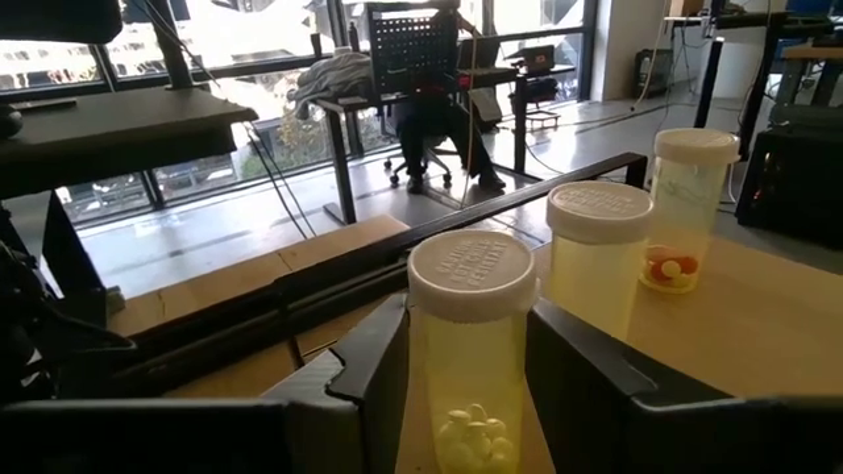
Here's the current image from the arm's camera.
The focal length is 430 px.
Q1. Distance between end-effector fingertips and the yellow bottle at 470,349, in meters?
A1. 0.020m

